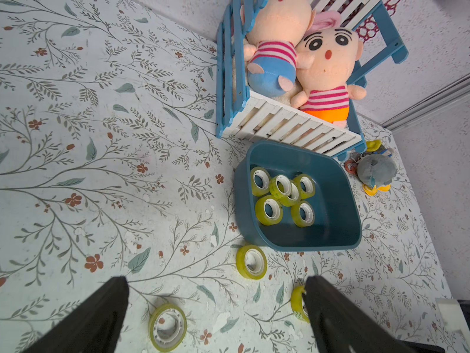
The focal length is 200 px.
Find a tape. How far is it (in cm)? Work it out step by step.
Location: (168, 320)
Edges: (148, 327), (186, 327)
Apparent span = 186 - 148 = 38 px
Real span ≈ 4.4 cm
Distance from the camera = focal length * real span / apparent span = 200 * 4.4 / 38 = 23.2 cm
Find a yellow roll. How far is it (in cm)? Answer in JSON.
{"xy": [250, 256], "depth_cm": 32.0}
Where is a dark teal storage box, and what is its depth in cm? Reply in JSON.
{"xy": [334, 233], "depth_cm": 40.3}
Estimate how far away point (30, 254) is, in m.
0.21
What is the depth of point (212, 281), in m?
0.28
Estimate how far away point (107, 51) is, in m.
0.33
